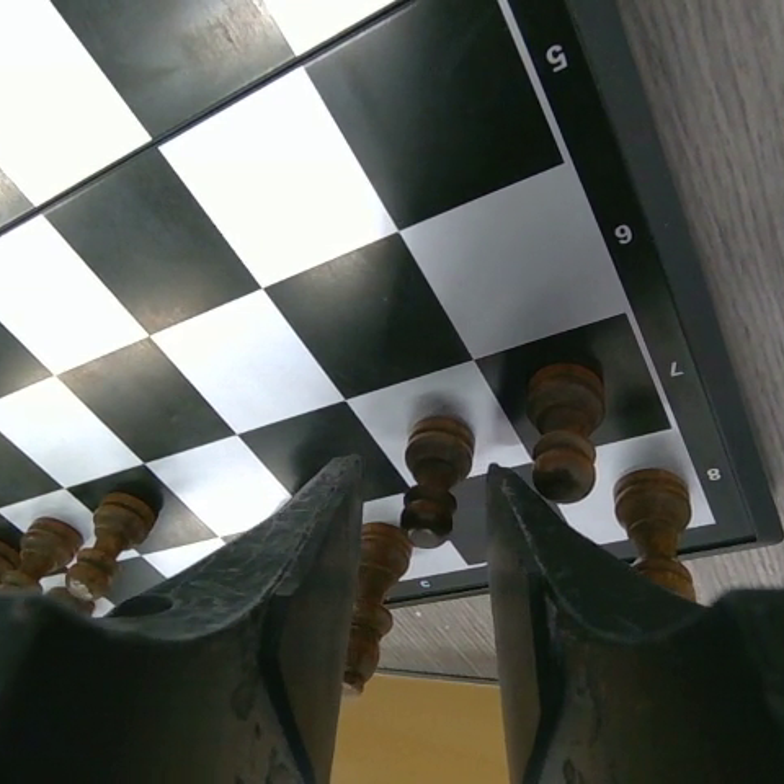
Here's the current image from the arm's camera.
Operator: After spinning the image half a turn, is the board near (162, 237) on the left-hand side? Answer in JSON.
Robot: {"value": "no"}
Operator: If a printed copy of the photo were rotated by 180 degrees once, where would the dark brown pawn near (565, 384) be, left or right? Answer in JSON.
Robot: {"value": "left"}
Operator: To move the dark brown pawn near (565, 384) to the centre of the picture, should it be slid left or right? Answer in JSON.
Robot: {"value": "left"}
